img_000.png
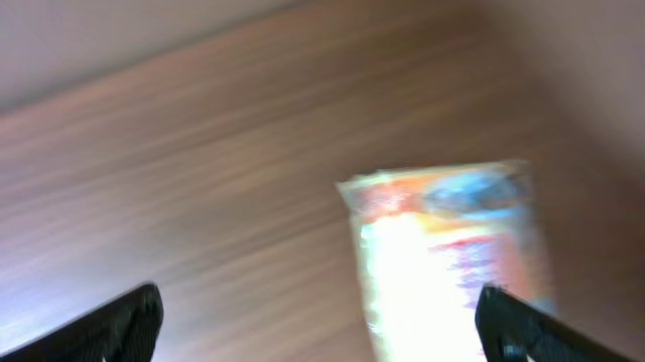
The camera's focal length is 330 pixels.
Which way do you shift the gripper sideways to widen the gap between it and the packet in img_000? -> left
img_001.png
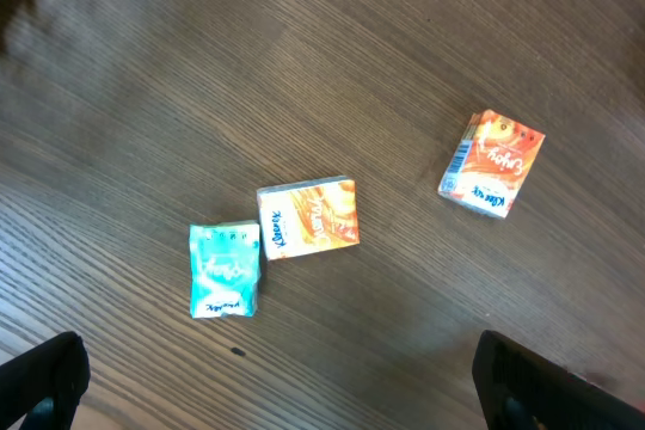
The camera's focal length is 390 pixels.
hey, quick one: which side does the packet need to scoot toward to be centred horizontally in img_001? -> right
